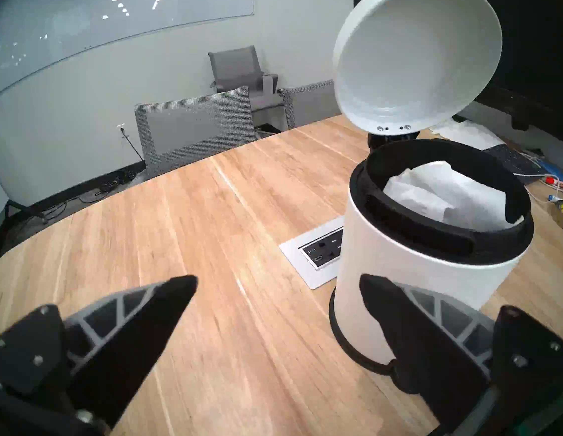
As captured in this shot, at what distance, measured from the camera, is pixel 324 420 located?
265mm

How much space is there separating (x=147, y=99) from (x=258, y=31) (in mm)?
1248

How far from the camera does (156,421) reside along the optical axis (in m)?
0.27

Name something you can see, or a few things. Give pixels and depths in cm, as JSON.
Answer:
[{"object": "smooth white cylindrical bin", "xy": [422, 263], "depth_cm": 16.4}]

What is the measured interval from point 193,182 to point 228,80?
184.9cm

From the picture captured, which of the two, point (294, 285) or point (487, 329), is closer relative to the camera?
point (487, 329)

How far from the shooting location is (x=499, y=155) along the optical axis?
656mm

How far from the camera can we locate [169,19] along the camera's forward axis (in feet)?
5.75

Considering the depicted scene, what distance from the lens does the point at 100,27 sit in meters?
1.51

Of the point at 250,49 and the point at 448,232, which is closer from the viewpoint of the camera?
the point at 448,232

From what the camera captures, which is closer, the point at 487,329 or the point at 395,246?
the point at 487,329

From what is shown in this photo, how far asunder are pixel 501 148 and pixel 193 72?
7.815 feet

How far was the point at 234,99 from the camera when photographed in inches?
33.84

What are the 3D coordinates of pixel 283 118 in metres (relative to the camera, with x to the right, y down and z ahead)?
(0.024, -1.020, 2.440)

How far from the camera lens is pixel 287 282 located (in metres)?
0.42

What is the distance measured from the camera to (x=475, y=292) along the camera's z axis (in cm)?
16.3

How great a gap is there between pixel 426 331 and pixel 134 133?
2668 millimetres

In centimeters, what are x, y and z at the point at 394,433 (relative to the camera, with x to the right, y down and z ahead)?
(13.6, 25.8, 24.2)
